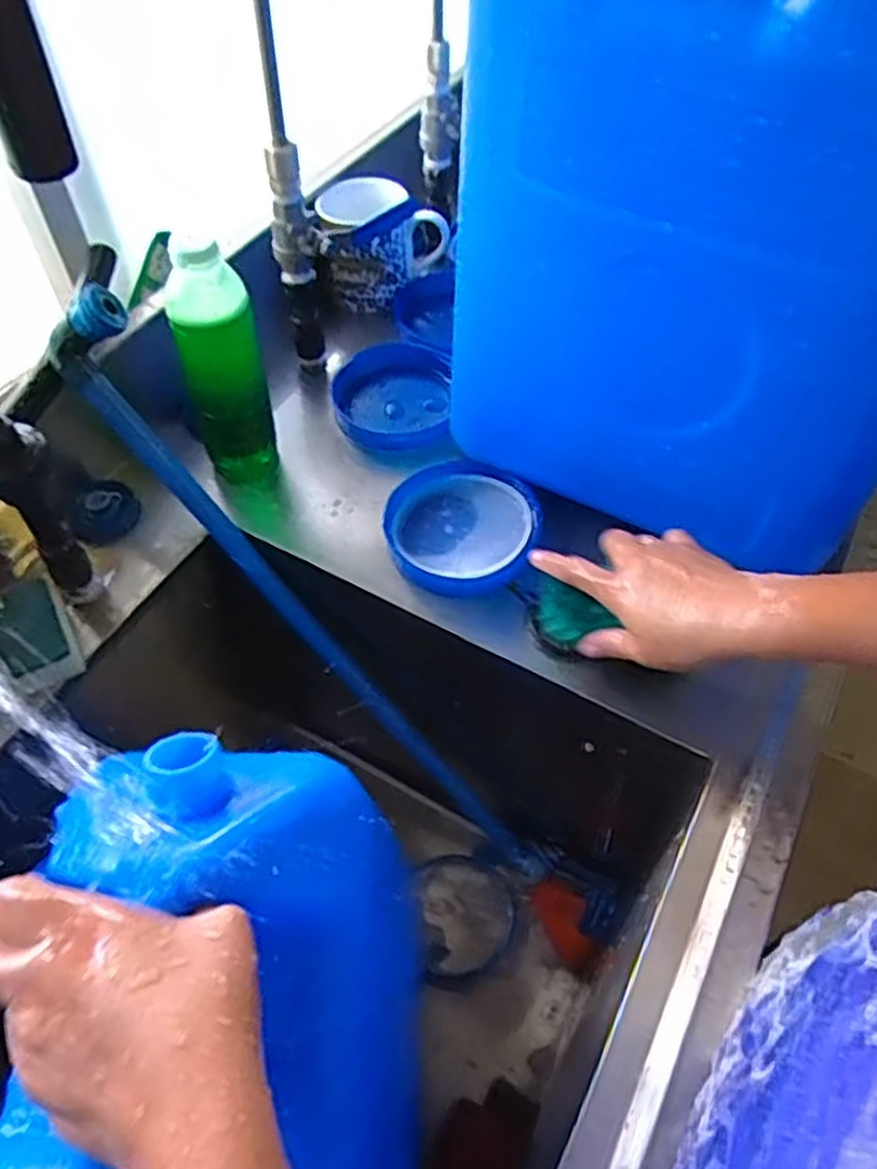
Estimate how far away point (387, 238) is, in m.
0.754
